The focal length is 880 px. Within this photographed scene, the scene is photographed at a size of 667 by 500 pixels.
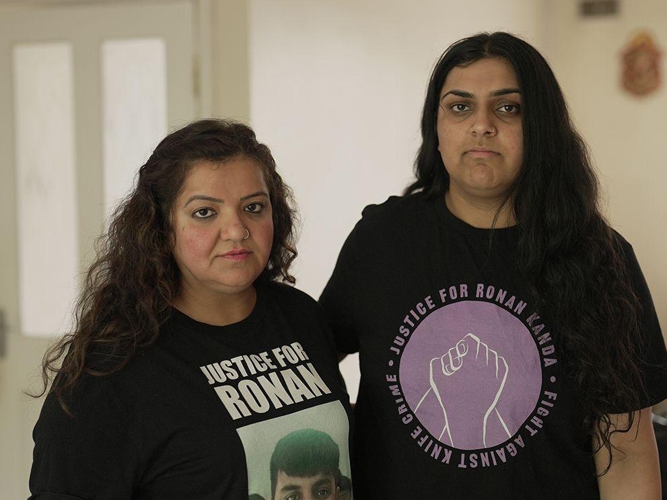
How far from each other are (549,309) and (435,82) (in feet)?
1.55

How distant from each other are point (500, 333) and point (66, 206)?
2.36m

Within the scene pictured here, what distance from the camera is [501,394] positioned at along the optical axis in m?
1.52

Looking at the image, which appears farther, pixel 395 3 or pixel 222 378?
pixel 395 3

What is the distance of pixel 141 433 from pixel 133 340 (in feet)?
0.49

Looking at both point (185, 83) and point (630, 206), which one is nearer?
point (185, 83)

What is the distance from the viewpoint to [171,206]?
145 centimetres

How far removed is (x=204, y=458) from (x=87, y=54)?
93.5 inches

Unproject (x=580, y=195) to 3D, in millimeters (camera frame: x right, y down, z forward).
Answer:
(438, -97, 1545)

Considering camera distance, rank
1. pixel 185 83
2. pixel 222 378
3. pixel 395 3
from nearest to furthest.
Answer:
pixel 222 378 < pixel 185 83 < pixel 395 3

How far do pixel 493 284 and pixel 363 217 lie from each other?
34 cm

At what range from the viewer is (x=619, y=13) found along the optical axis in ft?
20.8

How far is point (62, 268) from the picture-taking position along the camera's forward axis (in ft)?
11.5

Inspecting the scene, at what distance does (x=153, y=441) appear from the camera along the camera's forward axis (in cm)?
133

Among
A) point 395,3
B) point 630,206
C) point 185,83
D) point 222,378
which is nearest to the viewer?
point 222,378

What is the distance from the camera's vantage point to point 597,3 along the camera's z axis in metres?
6.41

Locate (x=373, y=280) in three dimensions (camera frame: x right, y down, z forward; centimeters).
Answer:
(8, 6, 165)

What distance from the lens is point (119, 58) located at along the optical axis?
332 centimetres

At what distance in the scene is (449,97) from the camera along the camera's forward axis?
158 cm

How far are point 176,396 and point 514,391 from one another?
1.90 feet

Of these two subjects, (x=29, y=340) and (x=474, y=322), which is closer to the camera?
(x=474, y=322)

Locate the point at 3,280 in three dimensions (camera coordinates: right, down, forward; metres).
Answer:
(-1.30, 0.12, 3.49)

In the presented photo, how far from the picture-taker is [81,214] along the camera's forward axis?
135 inches
